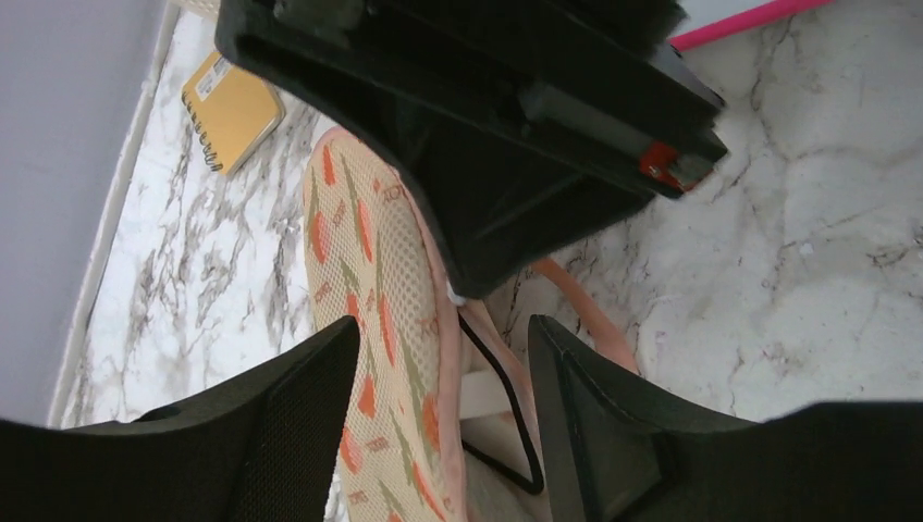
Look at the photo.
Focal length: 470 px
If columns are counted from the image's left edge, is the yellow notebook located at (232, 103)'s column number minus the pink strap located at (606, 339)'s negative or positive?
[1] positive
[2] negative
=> [2] negative
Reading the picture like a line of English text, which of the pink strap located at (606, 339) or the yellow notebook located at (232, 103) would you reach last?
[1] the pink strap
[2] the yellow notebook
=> [1] the pink strap
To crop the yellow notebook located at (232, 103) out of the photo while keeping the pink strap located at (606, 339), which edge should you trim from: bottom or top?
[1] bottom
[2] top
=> [2] top
